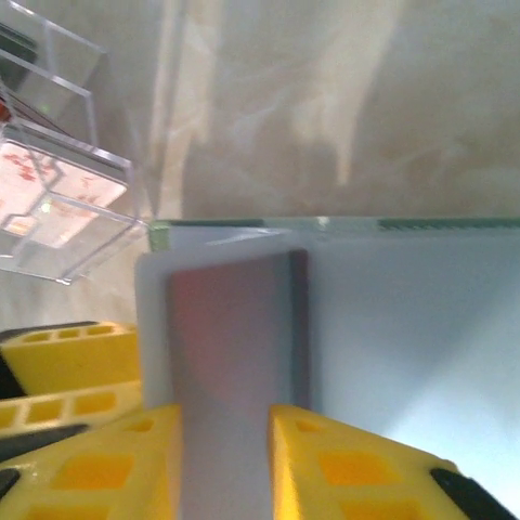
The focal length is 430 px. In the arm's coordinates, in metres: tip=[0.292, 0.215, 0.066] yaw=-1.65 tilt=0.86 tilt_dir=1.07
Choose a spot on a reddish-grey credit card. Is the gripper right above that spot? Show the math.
Reddish-grey credit card: at (234, 347)
Going straight down, the gripper lands at: (355, 362)
Gap right in the picture ≈ -0.011 m
Gap up in the picture ≈ 0.012 m
Picture right, in the arm's axes = (cos(yaw), sin(yaw)) = (cos(-1.65), sin(-1.65)) = (-0.079, -0.997)
Picture up, in the arm's axes = (-sin(yaw), cos(yaw)) = (0.997, -0.079)
Move = gap right × picture right + gap up × picture up = -0.011 × (-0.079, -0.997) + 0.012 × (0.997, -0.079) = (0.013, 0.010) m
New position = tip + move = (0.292, 0.215) + (0.013, 0.010) = (0.305, 0.225) m
Length of the move = √(0.013² + 0.010²) = 0.016 m
Lined up (within 0.02 m)? 0.016 < 0.02, so yes
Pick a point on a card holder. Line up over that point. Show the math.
Card holder: at (418, 325)
Going straight down, the gripper lands at: (355, 362)
Gap right in the picture ≈ 0.019 m
Gap up in the picture ≈ 0.016 m
Picture right, in the arm's axes = (cos(yaw), sin(yaw)) = (cos(-1.65), sin(-1.65)) = (-0.079, -0.997)
Picture up, in the arm's axes = (-sin(yaw), cos(yaw)) = (0.997, -0.079)
Move = gap right × picture right + gap up × picture up = 0.019 × (-0.079, -0.997) + 0.016 × (0.997, -0.079) = (0.014, -0.020) m
New position = tip + move = (0.292, 0.215) + (0.014, -0.020) = (0.306, 0.195) m
Length of the move = √(0.014² + (-0.020)²) = 0.024 m
Lined up before the move (within 0.02 m)? 0.024 ≥ 0.02, so no
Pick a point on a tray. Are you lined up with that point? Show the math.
Tray: at (39, 163)
Going straight down, the gripper lands at: (355, 362)
Gap right in the picture ≈ -0.124 m
Gap up in the picture ≈ 0.066 m
Picture right, in the arm's axes = (cos(yaw), sin(yaw)) = (cos(-1.65), sin(-1.65)) = (-0.079, -0.997)
Picture up, in the arm's axes = (-sin(yaw), cos(yaw)) = (0.997, -0.079)
Move = gap right × picture right + gap up × picture up = -0.124 × (-0.079, -0.997) + 0.066 × (0.997, -0.079) = (0.076, 0.118) m
New position = tip + move = (0.292, 0.215) + (0.076, 0.118) = (0.368, 0.333) m
Length of the move = √(0.076² + 0.118²) = 0.140 m
Lined up (within 0.02 m)? 0.140 ≥ 0.02, so no
